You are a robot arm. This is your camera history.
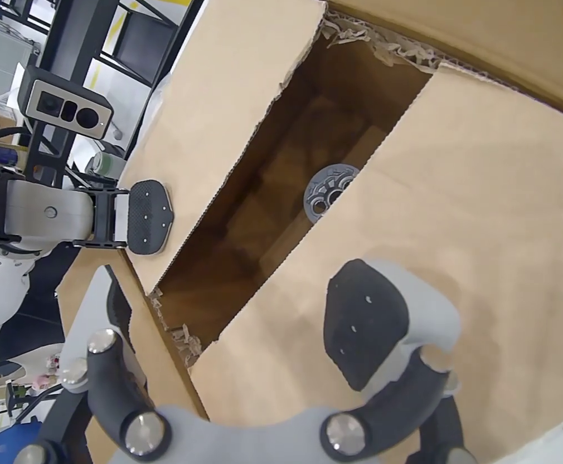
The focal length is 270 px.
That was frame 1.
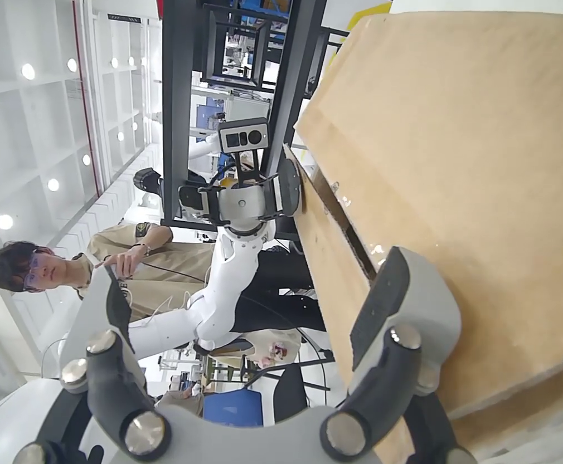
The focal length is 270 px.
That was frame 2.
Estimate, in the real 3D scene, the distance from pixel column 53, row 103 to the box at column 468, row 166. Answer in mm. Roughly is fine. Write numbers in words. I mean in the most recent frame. Five thousand eight hundred forty-seven millimetres.
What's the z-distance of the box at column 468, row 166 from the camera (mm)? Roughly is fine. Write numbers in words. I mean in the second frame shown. One hundred one millimetres.
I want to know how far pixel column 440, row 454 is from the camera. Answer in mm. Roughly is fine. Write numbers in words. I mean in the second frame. Sixty-four millimetres.
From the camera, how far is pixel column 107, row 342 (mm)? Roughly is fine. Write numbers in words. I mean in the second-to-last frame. Seventy-one millimetres.
